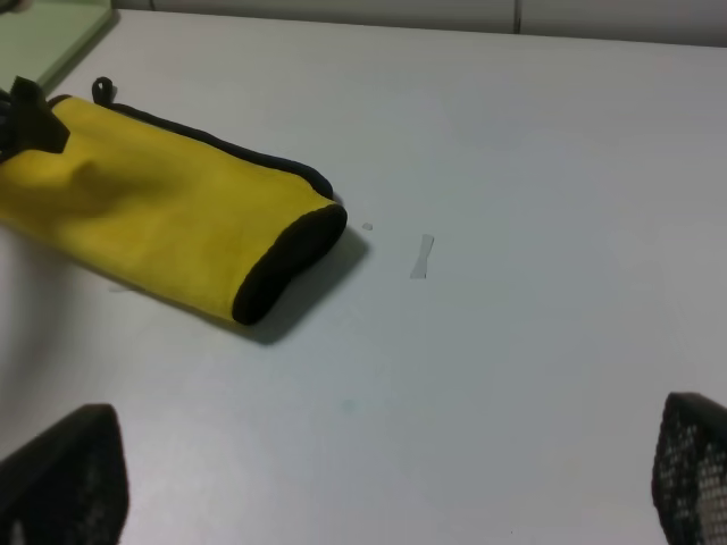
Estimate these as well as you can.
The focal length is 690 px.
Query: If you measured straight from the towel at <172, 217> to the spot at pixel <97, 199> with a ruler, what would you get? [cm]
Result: 6.1cm
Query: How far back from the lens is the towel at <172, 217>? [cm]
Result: 45.3cm
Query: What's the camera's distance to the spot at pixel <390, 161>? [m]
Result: 0.511m
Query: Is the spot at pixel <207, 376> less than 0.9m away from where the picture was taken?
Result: yes
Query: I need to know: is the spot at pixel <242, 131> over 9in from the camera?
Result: yes
